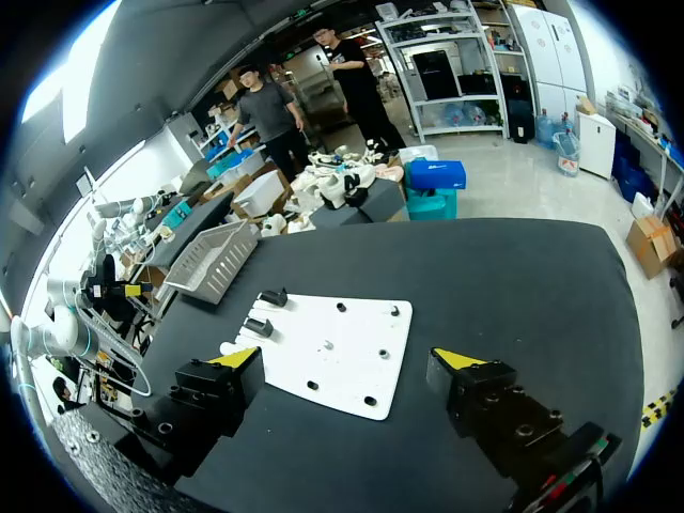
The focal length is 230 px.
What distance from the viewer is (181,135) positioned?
335.5 cm

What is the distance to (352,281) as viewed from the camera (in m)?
0.372

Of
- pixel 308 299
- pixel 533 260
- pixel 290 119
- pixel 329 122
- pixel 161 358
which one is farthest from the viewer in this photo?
pixel 329 122

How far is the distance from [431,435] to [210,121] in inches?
222.57

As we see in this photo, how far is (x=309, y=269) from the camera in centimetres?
43.6

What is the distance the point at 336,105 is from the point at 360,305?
5702mm

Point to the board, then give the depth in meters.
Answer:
[331,354], 0.287 meters

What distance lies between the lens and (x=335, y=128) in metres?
4.547

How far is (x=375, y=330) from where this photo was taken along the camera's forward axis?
285mm

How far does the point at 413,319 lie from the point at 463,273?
0.102 m

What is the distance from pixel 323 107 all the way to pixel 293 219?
15.856 feet

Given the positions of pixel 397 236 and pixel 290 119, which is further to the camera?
pixel 290 119

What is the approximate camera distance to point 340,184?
0.791m

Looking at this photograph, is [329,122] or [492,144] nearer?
[492,144]

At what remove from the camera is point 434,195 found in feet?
3.925

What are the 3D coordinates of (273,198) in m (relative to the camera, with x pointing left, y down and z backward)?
(0.632, -0.603, -1.800)

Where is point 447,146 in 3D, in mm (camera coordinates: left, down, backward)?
(-1212, -1466, -2240)

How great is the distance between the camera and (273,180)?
5.861 feet
